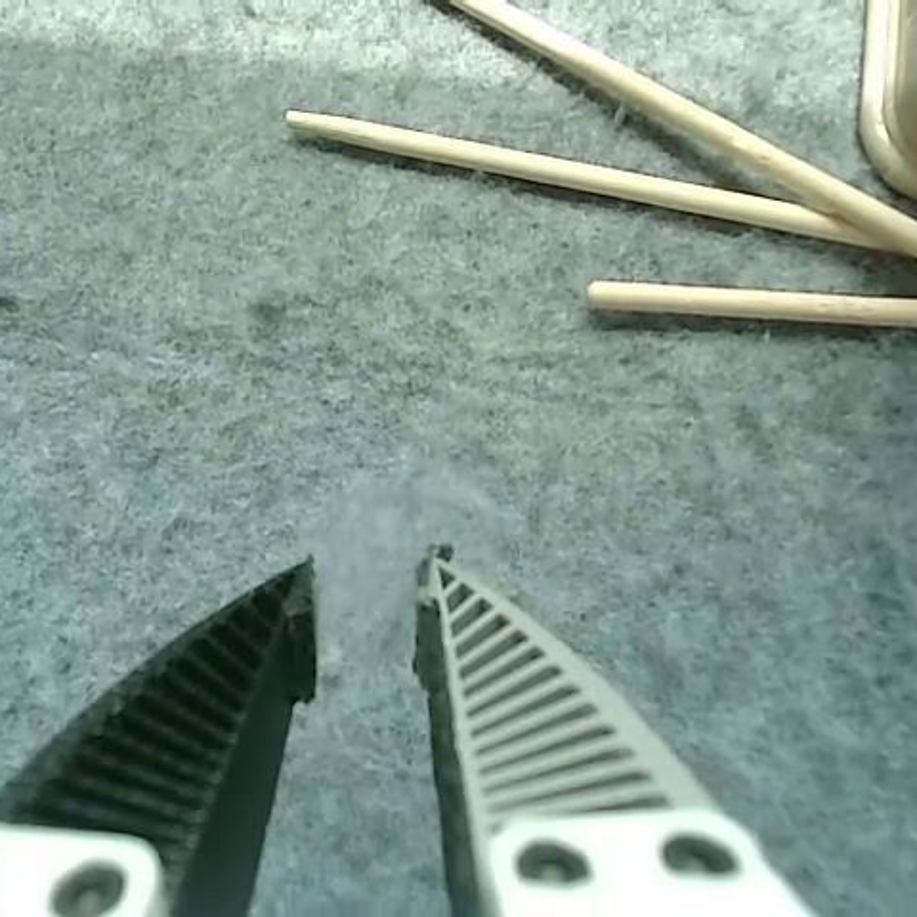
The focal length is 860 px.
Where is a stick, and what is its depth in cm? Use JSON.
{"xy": [564, 172], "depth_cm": 18.6}
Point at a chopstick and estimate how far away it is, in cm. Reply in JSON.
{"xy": [606, 295], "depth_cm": 17.7}
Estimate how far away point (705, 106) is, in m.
0.19
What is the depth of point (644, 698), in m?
0.16
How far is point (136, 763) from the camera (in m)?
0.09
